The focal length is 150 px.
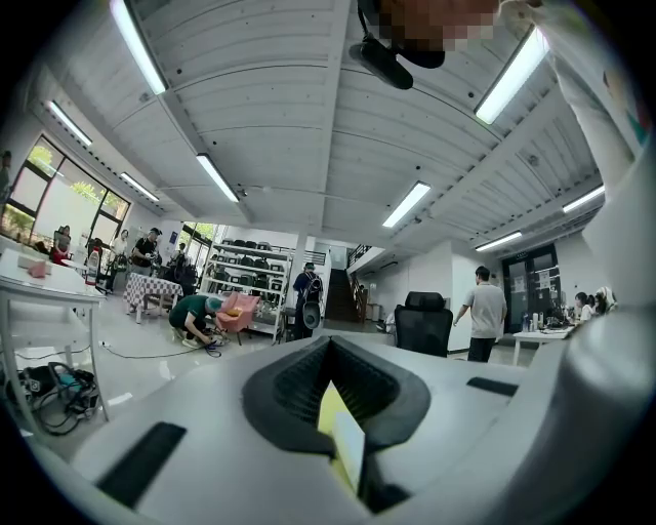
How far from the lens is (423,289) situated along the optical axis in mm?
3876

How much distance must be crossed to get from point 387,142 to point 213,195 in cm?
352.2

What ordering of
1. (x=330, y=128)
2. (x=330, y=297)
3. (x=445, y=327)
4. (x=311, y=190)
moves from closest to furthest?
(x=445, y=327)
(x=330, y=128)
(x=311, y=190)
(x=330, y=297)

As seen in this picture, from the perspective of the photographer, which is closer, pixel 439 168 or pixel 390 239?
pixel 439 168

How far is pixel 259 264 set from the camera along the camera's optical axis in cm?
327.5

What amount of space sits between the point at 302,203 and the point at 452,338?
14.485 feet

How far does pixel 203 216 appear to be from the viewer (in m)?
3.722

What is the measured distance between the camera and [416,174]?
1.879 m

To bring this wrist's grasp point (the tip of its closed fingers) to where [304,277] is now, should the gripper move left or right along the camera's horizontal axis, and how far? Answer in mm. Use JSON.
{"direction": "left", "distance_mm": 406}

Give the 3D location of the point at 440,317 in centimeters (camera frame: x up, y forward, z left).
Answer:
(-48.4, 110.9, -96.1)

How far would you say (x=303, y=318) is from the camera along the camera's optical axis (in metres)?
2.489

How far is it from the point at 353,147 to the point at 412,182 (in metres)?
1.053

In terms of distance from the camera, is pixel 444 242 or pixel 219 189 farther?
pixel 444 242

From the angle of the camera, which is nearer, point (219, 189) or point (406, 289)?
point (219, 189)

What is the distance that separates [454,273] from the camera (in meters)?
3.043

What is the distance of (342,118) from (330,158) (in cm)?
61.0

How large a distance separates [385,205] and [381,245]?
1530 millimetres

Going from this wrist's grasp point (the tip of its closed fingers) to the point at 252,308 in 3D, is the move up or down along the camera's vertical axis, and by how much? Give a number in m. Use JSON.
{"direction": "down", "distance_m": 0.828}

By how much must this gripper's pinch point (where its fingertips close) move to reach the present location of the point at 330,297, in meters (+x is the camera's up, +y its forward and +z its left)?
(-1.228, 5.124, -0.099)

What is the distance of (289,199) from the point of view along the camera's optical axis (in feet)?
9.686

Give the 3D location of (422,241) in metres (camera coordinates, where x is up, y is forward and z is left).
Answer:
(0.510, 3.727, -2.532)

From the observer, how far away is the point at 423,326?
113.3cm

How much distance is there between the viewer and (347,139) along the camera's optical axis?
1585mm

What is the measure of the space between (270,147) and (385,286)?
5.543 m

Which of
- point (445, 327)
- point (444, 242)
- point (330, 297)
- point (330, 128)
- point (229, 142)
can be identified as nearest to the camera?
point (445, 327)

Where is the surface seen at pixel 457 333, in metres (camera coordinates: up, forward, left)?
(-1.665, 2.716, -2.958)

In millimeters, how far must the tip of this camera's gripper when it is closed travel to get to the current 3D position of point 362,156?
2252
